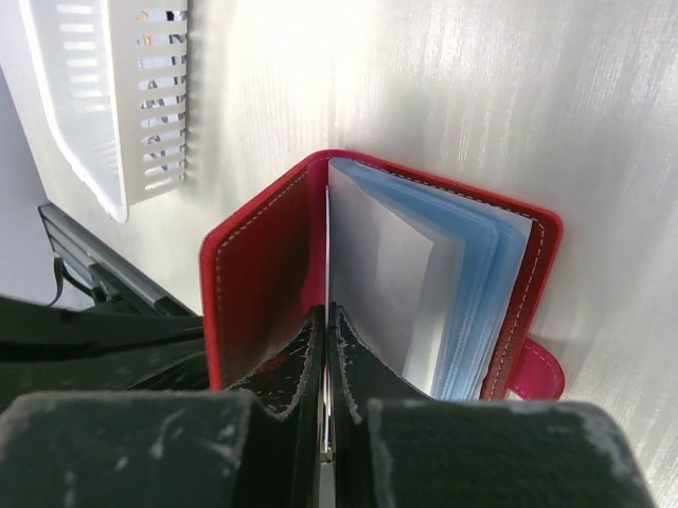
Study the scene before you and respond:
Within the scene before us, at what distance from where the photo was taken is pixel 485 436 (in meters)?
0.032

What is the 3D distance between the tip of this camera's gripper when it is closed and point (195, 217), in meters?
0.144

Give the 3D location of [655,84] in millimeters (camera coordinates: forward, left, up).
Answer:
(85, -66, 36)

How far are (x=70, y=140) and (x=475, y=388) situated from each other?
0.890 ft

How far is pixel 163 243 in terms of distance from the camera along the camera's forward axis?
0.309 m

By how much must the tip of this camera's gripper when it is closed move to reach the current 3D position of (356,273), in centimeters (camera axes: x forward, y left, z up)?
(-0.9, -1.0, 1.5)

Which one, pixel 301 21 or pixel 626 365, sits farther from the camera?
pixel 301 21

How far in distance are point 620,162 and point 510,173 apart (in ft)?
0.085

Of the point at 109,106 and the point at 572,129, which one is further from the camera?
the point at 109,106

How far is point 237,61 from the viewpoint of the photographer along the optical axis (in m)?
0.176

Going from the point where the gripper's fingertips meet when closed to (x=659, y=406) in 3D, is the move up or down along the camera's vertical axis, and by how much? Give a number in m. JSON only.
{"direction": "down", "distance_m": 0.019}

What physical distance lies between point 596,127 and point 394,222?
5.4 cm

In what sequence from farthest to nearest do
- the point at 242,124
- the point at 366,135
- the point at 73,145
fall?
the point at 73,145, the point at 242,124, the point at 366,135

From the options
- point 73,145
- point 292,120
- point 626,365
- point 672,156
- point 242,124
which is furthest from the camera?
point 73,145

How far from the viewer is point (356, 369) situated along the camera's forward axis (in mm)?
88

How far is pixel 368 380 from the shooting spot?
0.082 metres

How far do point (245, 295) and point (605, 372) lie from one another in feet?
0.338

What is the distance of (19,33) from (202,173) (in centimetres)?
30.4

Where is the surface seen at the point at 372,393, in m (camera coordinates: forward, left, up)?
(0.075, -0.006, -0.024)

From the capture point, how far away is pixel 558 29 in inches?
3.68

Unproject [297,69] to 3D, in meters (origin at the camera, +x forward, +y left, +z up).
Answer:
(0.154, 0.016, 0.070)

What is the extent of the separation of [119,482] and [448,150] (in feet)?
0.380

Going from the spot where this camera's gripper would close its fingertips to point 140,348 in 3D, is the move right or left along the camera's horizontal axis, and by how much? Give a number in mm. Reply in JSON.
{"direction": "left", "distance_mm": 75}

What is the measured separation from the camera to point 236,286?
0.115 m

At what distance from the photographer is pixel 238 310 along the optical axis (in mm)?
120

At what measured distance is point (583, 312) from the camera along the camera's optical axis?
0.112 metres

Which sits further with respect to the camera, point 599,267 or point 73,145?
point 73,145
